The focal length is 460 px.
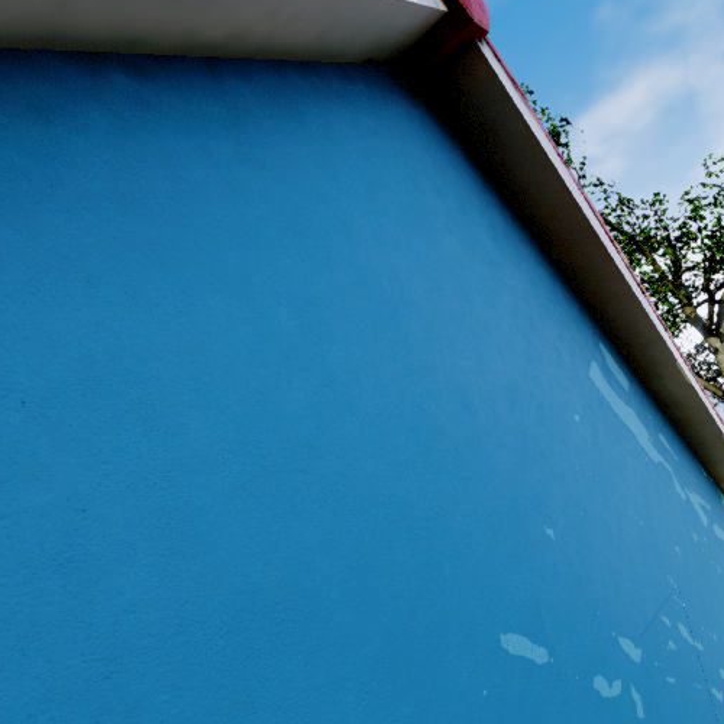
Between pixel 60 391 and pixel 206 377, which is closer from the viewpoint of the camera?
pixel 60 391

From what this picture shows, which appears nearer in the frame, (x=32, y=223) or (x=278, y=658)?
(x=32, y=223)

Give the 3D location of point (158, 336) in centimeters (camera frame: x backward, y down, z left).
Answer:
(-101, -5, 45)

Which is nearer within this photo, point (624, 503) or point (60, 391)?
point (60, 391)

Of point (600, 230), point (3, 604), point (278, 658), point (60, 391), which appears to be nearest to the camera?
point (3, 604)

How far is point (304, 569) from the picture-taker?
42.4 inches

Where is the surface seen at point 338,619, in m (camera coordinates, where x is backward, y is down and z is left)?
(-1.10, 0.64, 0.06)

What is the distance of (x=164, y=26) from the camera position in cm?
119

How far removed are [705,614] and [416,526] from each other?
341 cm

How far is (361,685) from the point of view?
1.08 meters

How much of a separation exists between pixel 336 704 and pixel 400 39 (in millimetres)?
2425

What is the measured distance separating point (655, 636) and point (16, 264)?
3355 millimetres

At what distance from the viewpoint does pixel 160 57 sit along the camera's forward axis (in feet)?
4.16

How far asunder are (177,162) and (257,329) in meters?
0.46

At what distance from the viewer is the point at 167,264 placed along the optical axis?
108cm

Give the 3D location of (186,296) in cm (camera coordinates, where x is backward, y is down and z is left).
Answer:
(-109, -15, 41)

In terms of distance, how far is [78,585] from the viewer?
29.4 inches

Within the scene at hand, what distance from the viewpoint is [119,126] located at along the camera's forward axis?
1110 millimetres

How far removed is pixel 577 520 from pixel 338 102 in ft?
7.05

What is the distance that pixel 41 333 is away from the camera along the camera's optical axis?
84 cm

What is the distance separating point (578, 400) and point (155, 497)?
8.30 ft

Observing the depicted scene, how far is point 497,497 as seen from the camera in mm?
1805

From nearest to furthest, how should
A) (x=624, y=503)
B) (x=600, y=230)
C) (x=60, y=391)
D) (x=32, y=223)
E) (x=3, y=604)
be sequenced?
1. (x=3, y=604)
2. (x=60, y=391)
3. (x=32, y=223)
4. (x=624, y=503)
5. (x=600, y=230)
